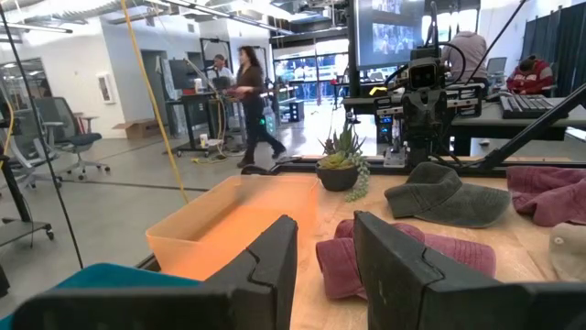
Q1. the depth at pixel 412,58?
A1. 0.60 meters.

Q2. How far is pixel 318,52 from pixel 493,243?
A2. 5.58 meters.

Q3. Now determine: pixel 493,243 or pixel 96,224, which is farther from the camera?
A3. Pixel 96,224.

